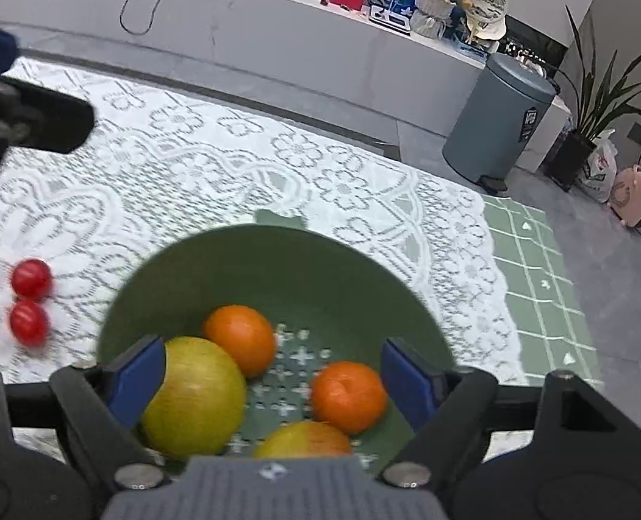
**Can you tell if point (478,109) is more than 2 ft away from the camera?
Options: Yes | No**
Yes

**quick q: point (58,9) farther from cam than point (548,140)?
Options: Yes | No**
No

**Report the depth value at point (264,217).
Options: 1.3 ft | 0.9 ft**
1.3 ft

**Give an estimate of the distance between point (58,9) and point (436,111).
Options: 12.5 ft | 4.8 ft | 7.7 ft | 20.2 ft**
4.8 ft

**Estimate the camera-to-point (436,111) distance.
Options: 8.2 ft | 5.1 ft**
5.1 ft

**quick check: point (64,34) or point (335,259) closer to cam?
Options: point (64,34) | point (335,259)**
point (335,259)

